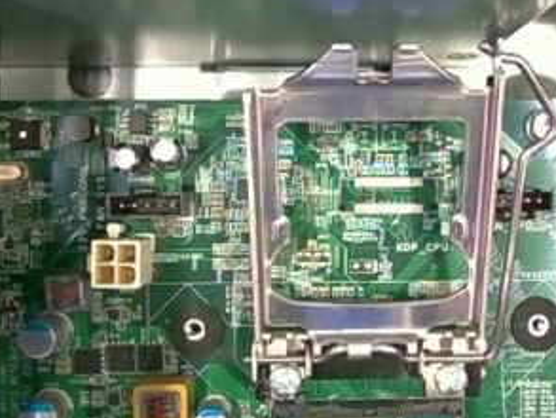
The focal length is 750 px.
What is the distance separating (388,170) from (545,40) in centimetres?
5.0

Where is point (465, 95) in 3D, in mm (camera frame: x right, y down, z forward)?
(35, -21, 137)

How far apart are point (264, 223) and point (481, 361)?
0.06 meters

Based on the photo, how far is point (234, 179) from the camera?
0.541ft

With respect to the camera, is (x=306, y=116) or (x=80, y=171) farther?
(x=80, y=171)

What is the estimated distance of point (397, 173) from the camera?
164 millimetres

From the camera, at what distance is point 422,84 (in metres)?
0.14

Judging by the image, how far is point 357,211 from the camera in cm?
16.4

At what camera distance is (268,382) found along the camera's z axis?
0.16 meters

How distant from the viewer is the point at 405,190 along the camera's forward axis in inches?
6.44

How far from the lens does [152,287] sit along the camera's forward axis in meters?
0.17

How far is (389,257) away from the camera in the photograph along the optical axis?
0.16 m

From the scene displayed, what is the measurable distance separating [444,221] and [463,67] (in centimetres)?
3.7

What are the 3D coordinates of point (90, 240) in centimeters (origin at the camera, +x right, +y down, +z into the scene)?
(-4.0, 0.7, 16.6)

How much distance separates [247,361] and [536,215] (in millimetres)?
71

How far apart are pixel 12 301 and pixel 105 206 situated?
0.094ft

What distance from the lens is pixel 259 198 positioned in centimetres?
15.3

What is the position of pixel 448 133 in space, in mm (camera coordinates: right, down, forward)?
(38, -17, 163)

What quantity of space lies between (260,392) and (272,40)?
0.07 m
